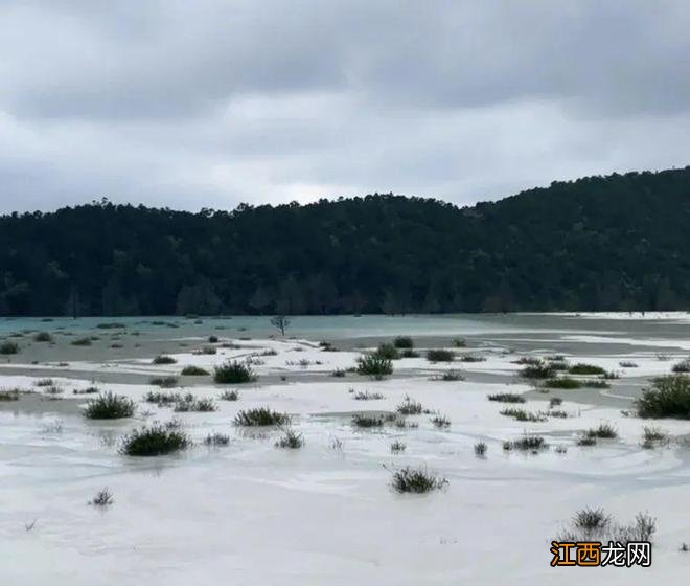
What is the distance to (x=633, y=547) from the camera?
6.23 m

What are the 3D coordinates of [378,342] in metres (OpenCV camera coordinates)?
(1.73, 2.53, 40.41)

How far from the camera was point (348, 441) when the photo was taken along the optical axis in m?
11.4

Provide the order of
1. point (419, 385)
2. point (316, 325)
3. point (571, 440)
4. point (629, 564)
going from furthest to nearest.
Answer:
point (316, 325)
point (419, 385)
point (571, 440)
point (629, 564)

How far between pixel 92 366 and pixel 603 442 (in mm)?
18761

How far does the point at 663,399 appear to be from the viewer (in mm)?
13383

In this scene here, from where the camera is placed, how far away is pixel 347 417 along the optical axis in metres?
13.9

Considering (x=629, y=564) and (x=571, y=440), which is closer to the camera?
(x=629, y=564)

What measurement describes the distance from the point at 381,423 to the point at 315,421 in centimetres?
132

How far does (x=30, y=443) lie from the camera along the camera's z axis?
11.4 meters

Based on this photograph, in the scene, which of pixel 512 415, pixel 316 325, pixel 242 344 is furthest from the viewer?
pixel 316 325

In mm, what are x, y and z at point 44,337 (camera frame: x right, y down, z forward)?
(-16917, 2501, 44562)

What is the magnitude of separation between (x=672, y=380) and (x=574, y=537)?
906cm

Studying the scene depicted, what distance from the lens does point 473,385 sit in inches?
744

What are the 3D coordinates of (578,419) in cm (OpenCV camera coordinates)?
(395, 213, 1338)

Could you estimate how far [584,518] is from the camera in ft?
22.6

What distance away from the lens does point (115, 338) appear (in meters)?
45.9

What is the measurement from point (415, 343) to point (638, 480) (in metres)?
29.9

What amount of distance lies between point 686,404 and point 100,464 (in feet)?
30.7

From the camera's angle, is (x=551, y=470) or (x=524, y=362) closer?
(x=551, y=470)

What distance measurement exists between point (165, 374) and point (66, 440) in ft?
37.3

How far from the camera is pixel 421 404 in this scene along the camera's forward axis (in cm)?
1531
